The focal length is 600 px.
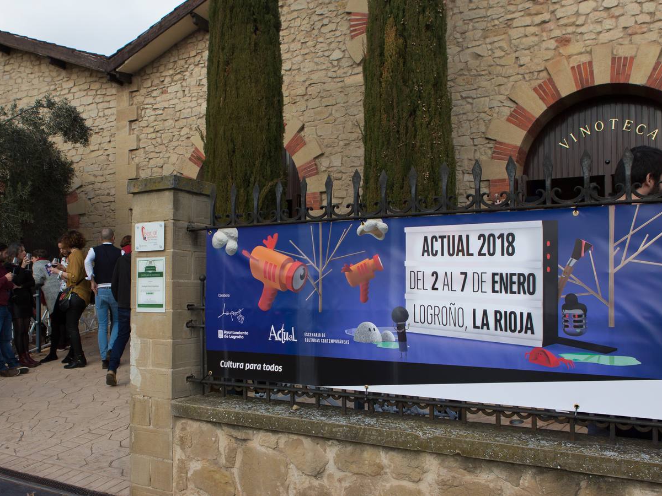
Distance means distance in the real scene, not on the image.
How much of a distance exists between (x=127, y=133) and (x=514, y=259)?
1043 centimetres

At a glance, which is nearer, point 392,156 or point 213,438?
point 213,438

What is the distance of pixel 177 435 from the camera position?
12.4 ft

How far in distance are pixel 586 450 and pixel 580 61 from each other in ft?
23.1

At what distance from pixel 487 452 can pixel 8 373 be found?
265 inches

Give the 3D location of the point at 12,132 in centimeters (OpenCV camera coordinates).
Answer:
(-586, -213, 1082)

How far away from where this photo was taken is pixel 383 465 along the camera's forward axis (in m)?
3.12

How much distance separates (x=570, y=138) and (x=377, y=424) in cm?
687

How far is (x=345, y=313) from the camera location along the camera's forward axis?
3.38 m

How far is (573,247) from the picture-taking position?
9.35 ft

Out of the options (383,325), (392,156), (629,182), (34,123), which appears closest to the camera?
(629,182)

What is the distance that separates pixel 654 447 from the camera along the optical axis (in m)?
2.72

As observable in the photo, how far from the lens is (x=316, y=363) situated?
137 inches

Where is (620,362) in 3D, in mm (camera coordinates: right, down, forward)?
(1279, 506, 2740)

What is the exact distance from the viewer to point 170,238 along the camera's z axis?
3.80m

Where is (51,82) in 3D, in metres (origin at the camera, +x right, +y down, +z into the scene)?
(-6.09, -3.60, 12.84)

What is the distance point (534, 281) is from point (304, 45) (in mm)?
8179

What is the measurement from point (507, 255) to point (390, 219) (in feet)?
2.09

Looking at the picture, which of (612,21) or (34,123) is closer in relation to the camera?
(612,21)

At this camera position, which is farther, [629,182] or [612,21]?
[612,21]

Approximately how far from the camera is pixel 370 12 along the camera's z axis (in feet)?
25.4

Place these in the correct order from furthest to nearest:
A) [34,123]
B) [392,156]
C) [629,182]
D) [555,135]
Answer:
[34,123] > [555,135] > [392,156] > [629,182]

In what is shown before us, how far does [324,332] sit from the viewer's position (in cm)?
344
